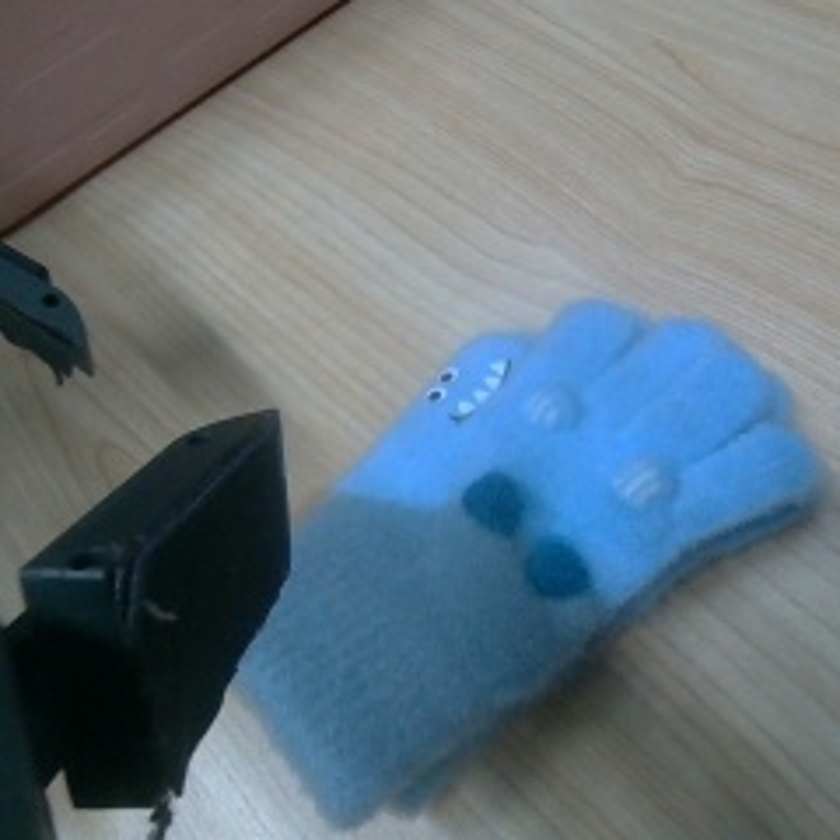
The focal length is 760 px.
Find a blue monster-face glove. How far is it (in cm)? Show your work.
Position in the image: (593, 460)
Opposite edges: (259, 715), (738, 350)
Size in pixels = sqrt((738 - 259)**2 + (715 - 350)**2) = 602 px
True size ~ 13.2 cm
Distance from the camera = focal length * true size / size in pixels = 760 * 13.2 / 602 = 16.7 cm
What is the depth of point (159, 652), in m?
0.068
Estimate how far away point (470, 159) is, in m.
0.252
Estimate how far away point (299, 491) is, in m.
0.199
